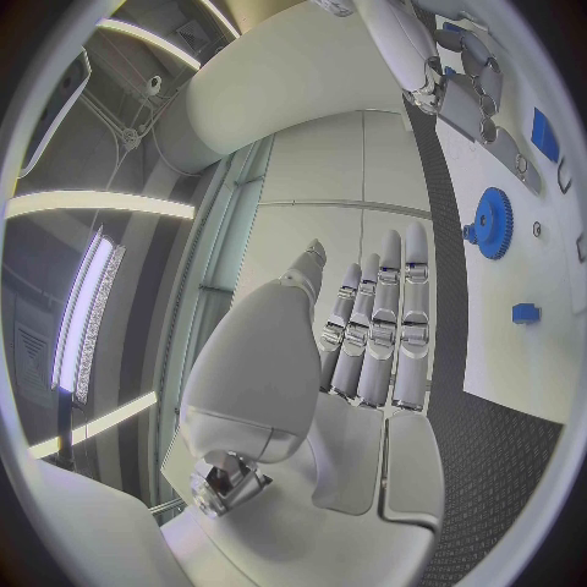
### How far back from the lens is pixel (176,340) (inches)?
60.7in

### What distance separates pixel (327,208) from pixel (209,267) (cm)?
138.4cm

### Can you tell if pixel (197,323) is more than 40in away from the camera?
Yep

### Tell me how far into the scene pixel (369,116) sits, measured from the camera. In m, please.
1.194m

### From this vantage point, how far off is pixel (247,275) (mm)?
1335mm

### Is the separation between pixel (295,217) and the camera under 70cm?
Nope

